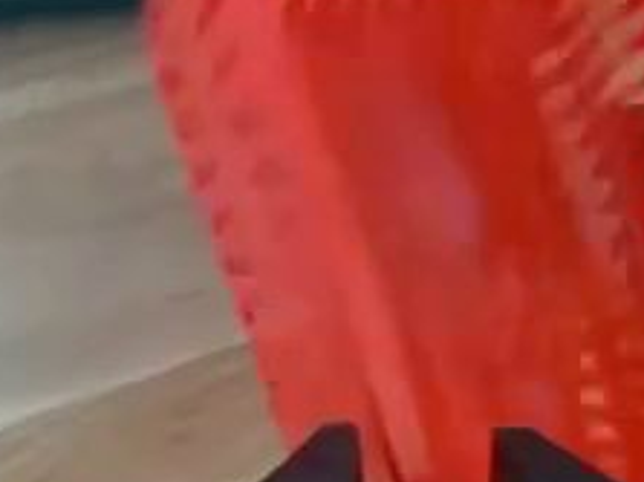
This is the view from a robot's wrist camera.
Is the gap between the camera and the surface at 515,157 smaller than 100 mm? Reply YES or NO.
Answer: NO
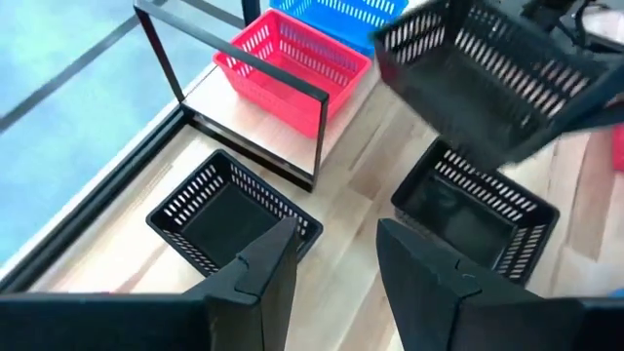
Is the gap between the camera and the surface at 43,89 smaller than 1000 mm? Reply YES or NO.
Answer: NO
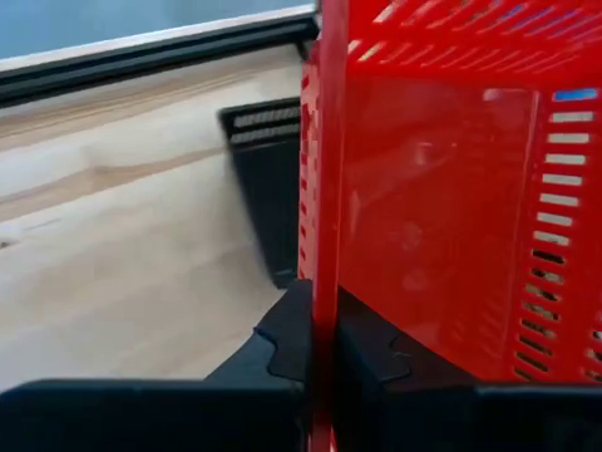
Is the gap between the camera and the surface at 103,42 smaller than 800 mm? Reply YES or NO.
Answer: YES
